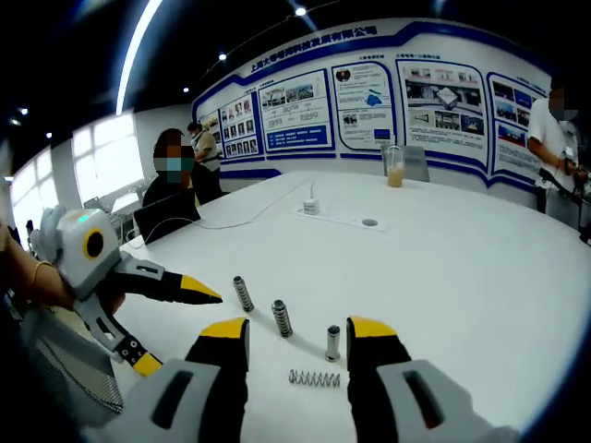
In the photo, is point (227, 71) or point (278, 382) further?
point (227, 71)

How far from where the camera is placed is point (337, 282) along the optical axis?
292mm

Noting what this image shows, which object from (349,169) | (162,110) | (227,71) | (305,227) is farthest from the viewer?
(162,110)

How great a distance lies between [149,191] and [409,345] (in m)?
1.079

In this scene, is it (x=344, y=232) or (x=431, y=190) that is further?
(x=431, y=190)

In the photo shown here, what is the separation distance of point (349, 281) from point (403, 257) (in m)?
0.124

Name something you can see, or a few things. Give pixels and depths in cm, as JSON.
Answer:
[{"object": "loose spring", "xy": [315, 378], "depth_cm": 15.7}]

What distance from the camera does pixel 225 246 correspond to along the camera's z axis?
1.421 feet

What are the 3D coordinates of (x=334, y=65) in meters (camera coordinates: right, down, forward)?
(0.417, -1.885, 1.640)

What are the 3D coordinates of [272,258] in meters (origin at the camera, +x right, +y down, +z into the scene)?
(-0.050, 0.059, 0.371)

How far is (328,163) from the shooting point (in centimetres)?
236.9

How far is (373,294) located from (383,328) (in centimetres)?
19.2

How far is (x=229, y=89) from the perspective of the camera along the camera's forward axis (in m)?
2.700

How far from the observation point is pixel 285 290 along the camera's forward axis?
0.290 meters

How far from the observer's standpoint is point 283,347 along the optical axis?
19.7 centimetres

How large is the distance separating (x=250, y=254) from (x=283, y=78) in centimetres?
269.3

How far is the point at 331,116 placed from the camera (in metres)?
2.021

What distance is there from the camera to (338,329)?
0.506 feet
